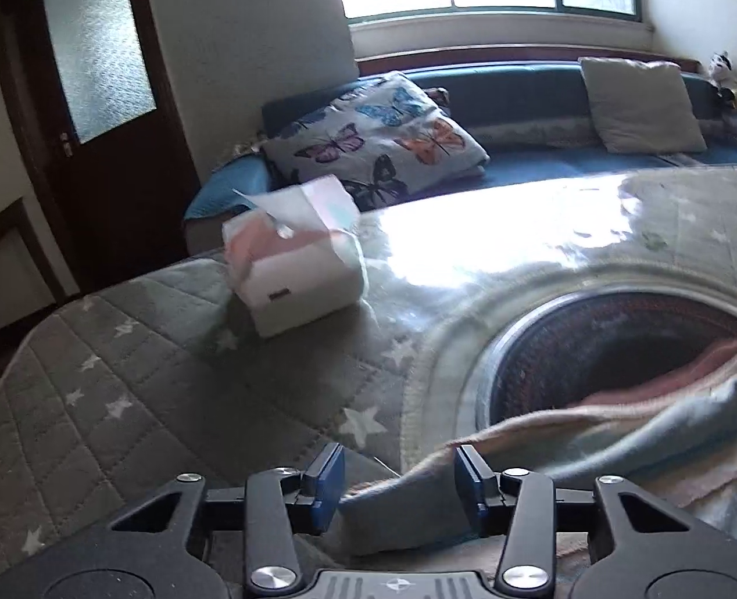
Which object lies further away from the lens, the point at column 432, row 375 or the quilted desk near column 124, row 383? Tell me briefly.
the quilted desk near column 124, row 383

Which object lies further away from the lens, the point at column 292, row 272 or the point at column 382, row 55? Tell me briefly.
the point at column 382, row 55

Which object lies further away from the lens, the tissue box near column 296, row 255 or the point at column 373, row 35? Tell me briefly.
the point at column 373, row 35

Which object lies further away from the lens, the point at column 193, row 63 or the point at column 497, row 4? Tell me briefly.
the point at column 497, row 4

